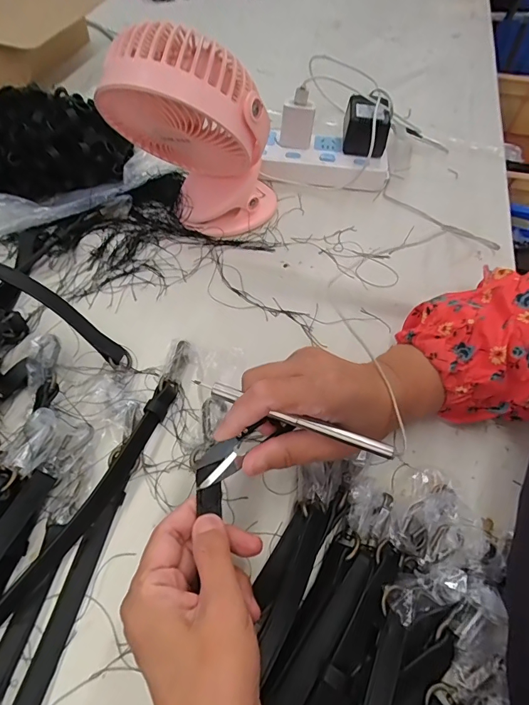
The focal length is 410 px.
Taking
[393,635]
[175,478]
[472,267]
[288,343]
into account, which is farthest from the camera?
[472,267]

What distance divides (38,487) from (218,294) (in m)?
0.226

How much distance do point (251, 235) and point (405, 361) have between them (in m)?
0.227

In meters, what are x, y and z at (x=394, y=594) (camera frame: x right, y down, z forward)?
(0.083, 0.154, 0.260)

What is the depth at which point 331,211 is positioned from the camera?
49.1 cm

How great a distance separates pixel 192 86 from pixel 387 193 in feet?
0.947

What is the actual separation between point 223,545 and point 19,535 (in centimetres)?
14.2

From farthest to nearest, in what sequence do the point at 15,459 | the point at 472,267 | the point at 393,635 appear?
the point at 472,267, the point at 15,459, the point at 393,635

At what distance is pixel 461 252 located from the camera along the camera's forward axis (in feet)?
1.473

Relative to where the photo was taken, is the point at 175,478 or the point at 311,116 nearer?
the point at 175,478

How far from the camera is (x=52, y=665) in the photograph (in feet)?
0.837

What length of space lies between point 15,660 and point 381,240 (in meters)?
0.470

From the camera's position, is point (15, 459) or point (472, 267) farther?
point (472, 267)

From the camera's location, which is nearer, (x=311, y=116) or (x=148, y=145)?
(x=148, y=145)

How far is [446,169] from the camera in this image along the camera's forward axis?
0.538 meters

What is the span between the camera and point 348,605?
269 millimetres

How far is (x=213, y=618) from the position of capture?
205 millimetres

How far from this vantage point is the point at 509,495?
0.319 m

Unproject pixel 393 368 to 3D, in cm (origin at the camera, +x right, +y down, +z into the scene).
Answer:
(9.7, 1.2, 30.8)

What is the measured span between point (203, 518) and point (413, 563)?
151mm

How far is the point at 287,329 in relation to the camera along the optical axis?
0.397m

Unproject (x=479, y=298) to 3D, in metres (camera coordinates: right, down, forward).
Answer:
(0.180, -0.046, 0.345)

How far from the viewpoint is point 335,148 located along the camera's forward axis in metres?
0.500
